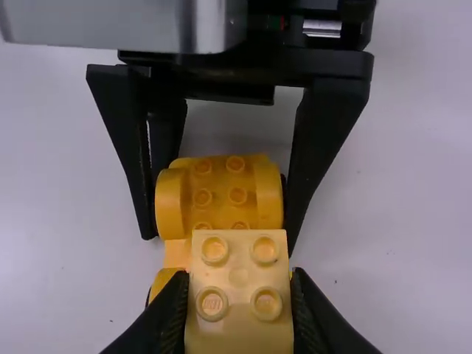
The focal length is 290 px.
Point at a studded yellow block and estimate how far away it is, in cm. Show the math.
Pixel: (218, 192)
Opposite edges: (155, 201), (281, 188)
Apparent size = sqrt((281 - 155)**2 + (201 - 188)**2) = 127 px
True size ~ 5.4 cm
Depth = focal length * true size / apparent size = 290 * 5.4 / 127 = 12.3 cm
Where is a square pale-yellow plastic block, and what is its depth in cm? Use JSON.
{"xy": [240, 307], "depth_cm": 8.6}
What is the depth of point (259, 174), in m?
0.128
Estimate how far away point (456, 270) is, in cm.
13.7
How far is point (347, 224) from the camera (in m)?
0.150
